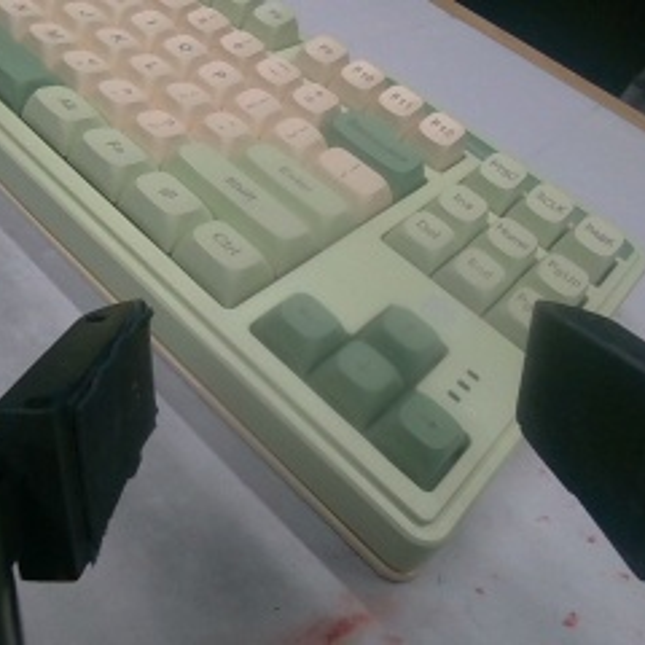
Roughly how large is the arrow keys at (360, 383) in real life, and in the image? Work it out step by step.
Real span ≈ 1.6 cm
Endpoints: (334, 357), (383, 406)
Apparent span = √((383 - 334)² + (406 - 357)²) = 69 px
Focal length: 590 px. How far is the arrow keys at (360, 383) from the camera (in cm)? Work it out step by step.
Distance = focal length · real span / apparent span = 590 · 1.6 / 69 = 13.7 cm
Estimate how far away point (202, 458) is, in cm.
14.4
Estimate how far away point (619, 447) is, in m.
0.08
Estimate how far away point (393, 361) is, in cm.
14.6
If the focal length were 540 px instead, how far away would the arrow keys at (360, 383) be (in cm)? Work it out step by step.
Distance = focal length · real span / apparent span = 540 · 1.6 / 69 = 12.5 cm
